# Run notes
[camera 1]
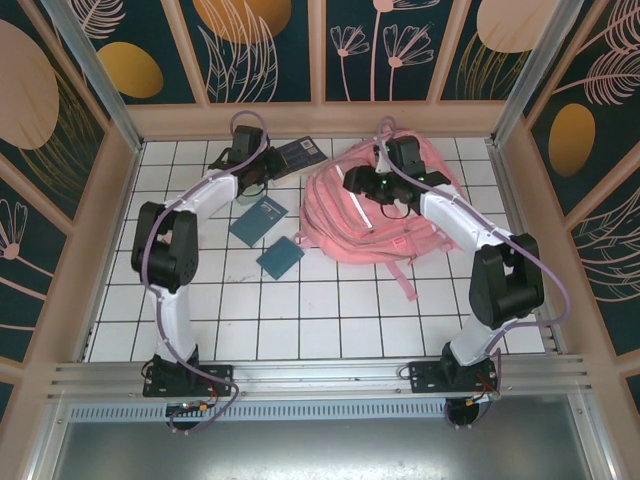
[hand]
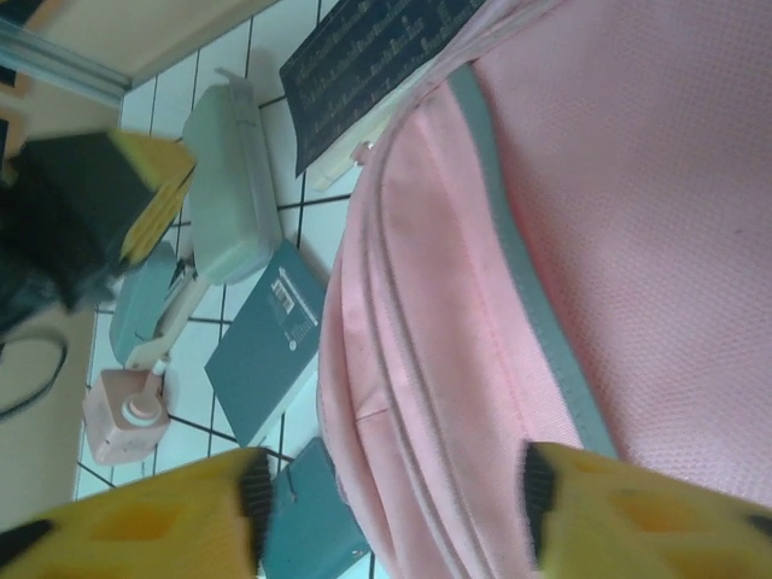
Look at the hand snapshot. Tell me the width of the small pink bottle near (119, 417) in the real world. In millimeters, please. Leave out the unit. 87
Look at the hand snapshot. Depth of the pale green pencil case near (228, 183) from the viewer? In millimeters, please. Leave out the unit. 377
